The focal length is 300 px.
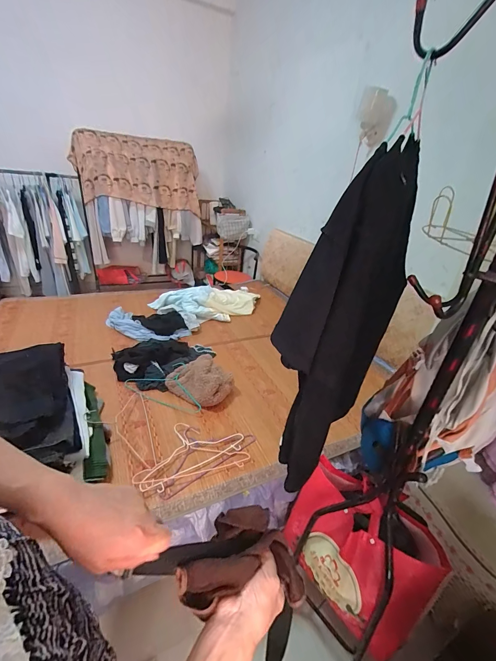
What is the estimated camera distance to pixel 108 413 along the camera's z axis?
1.219 metres

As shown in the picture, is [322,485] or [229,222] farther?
[229,222]

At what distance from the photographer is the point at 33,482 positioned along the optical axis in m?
0.306

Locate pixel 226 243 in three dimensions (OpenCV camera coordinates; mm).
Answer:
(-196, -788, 2729)

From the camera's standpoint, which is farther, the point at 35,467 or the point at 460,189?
the point at 460,189

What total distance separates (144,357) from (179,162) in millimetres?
1832

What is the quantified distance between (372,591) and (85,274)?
2.715 metres

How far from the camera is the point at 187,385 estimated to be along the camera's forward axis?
130.9cm

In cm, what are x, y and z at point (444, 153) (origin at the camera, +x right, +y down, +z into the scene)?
(95.5, -86.1, 146.7)

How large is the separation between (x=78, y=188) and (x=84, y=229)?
0.297 meters

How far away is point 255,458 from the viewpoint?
1.062m

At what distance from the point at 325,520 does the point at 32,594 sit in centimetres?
84.6

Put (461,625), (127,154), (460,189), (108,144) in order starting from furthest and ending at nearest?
1. (127,154)
2. (108,144)
3. (460,189)
4. (461,625)

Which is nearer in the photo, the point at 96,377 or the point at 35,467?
the point at 35,467

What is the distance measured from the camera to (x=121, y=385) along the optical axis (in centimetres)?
131.8

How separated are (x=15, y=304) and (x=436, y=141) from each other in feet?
7.810

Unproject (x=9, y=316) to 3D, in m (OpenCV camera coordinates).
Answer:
(-1.317, -0.076, 1.664)

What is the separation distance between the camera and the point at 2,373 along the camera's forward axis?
96.1 centimetres

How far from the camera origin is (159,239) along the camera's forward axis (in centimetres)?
265.0

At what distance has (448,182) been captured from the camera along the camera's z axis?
61.27 inches

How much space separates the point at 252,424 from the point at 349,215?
938 mm

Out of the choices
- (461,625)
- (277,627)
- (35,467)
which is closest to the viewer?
(35,467)

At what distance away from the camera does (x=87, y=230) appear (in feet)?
7.849
